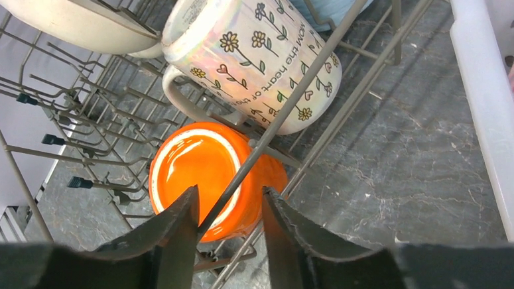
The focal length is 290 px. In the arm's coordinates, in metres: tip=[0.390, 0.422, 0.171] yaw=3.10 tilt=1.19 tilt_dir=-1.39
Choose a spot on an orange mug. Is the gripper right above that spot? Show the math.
Orange mug: at (201, 156)
Where the gripper would land: (230, 192)
Gap right in the image: about -0.036 m
Gap up in the image: about 0.030 m
Image right, in the arm's axes = (cos(yaw), sin(yaw)) = (cos(3.10), sin(3.10)) = (-0.999, 0.042)
Image up, in the arm's axes = (-sin(yaw), cos(yaw)) = (-0.042, -0.999)
Move = gap right * image right + gap up * image up = -0.036 * (-0.999, 0.042) + 0.030 * (-0.042, -0.999) = (0.035, -0.031) m
New position = tip + move = (0.390, 0.422) + (0.035, -0.031) = (0.425, 0.391) m
Length of the move = sqrt(0.035^2 + (-0.031)^2) = 0.047 m
Lined up (within 0.02 m)? 0.047 >= 0.02, so no
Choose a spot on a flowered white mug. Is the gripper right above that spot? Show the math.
Flowered white mug: at (242, 44)
Where the gripper would land: (230, 192)
Gap right in the image: about 0.003 m
Gap up in the image: about 0.092 m
Image right, in the arm's axes = (cos(yaw), sin(yaw)) = (cos(3.10), sin(3.10)) = (-0.999, 0.042)
Image up, in the arm's axes = (-sin(yaw), cos(yaw)) = (-0.042, -0.999)
Move = gap right * image right + gap up * image up = 0.003 * (-0.999, 0.042) + 0.092 * (-0.042, -0.999) = (-0.007, -0.092) m
New position = tip + move = (0.390, 0.422) + (-0.007, -0.092) = (0.383, 0.330) m
Length of the move = sqrt((-0.007)^2 + (-0.092)^2) = 0.092 m
Lined up (within 0.02 m)? 0.092 >= 0.02, so no
